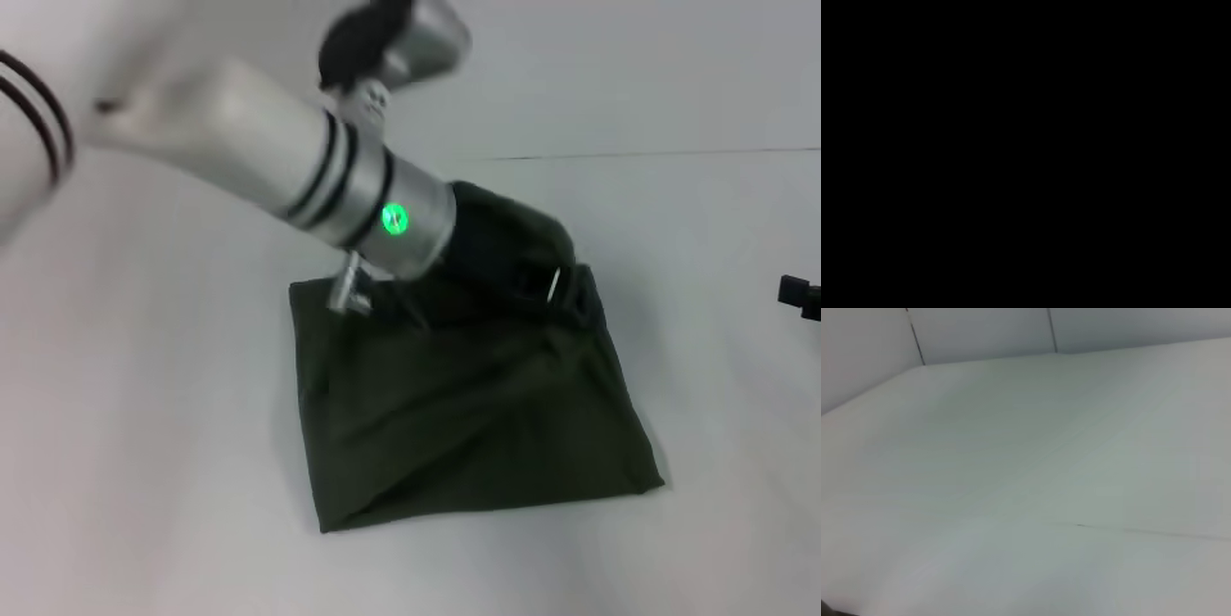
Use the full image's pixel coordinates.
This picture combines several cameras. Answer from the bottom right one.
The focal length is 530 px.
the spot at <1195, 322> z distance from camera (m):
0.92
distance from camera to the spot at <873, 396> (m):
1.12
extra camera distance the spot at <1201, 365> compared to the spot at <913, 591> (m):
0.36
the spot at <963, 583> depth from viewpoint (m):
0.44
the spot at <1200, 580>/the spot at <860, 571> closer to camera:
spot at <1200, 580>
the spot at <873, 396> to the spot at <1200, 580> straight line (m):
0.89
